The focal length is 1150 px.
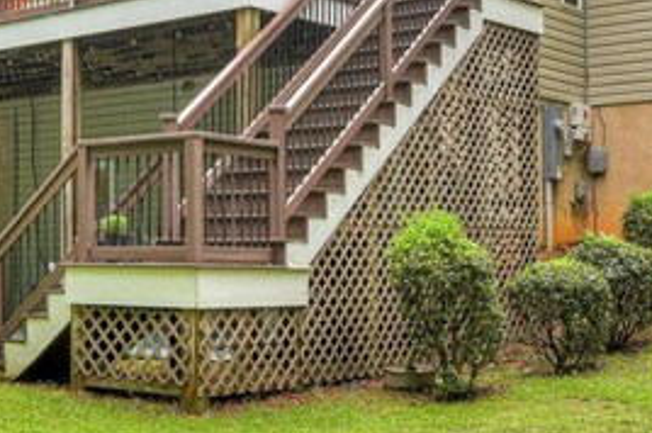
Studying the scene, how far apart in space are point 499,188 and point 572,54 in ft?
14.1

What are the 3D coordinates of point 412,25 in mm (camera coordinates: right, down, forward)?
(762, -1711, 10374)

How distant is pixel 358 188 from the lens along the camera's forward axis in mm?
8811

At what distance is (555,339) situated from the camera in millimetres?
8878

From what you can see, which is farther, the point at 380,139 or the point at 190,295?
the point at 380,139

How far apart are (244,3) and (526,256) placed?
356 cm

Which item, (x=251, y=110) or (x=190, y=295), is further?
(x=251, y=110)

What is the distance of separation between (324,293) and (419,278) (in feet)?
2.71

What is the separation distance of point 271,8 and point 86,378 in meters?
3.44

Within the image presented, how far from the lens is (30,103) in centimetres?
1547

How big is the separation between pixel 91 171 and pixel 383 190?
7.79 ft

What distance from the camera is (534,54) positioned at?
1127 cm

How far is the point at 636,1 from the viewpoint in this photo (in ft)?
46.6

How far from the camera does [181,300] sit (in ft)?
24.7

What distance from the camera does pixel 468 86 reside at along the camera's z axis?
10220mm

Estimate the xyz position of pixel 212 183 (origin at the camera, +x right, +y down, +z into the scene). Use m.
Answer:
(-0.80, -0.23, 8.09)

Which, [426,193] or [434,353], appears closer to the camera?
[434,353]

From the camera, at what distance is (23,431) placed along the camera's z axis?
6601 millimetres

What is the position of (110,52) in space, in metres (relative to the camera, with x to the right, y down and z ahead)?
(-2.34, -1.79, 12.29)

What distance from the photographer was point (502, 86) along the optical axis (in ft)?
35.2

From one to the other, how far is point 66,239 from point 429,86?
324 centimetres
